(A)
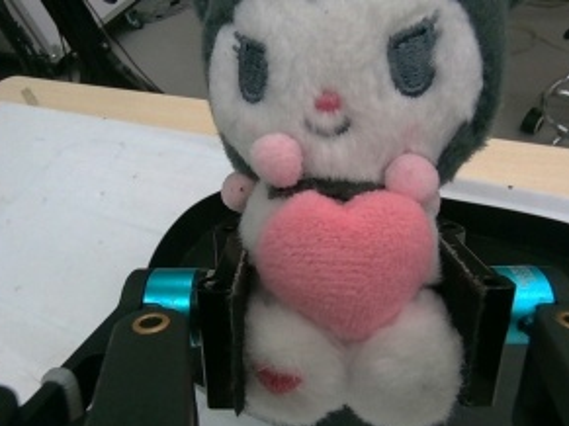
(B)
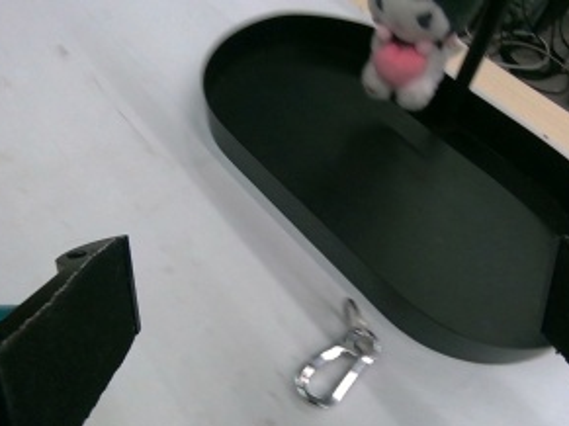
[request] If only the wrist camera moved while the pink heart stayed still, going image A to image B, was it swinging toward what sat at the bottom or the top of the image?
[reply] the bottom
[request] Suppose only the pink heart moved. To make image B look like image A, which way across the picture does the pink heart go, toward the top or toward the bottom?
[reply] toward the bottom
